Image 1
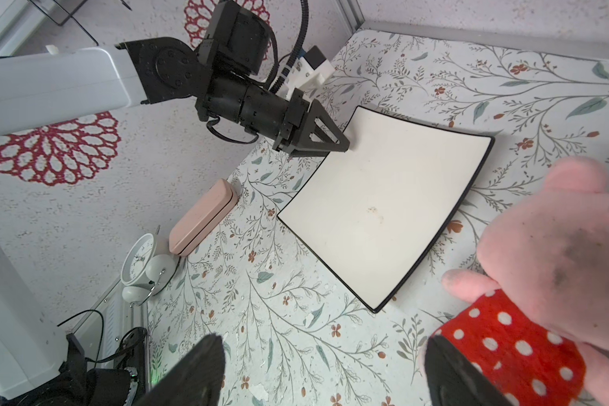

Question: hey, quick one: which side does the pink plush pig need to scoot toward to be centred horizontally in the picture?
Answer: left

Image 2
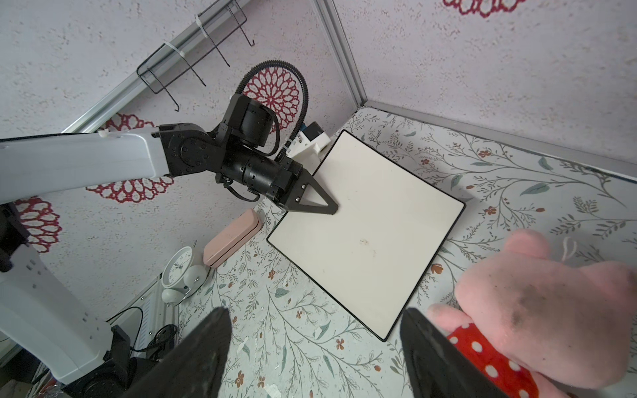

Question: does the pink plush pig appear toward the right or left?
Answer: right

